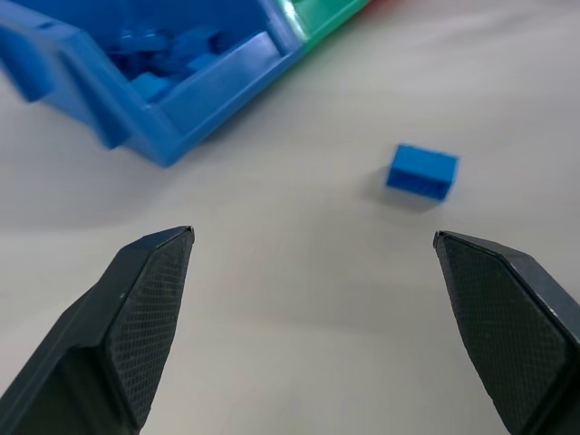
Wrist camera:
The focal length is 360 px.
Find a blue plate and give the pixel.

I don't see any blue plate in this image.

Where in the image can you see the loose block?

<423, 171>

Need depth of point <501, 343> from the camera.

7.1 cm

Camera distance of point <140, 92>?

17.4 cm

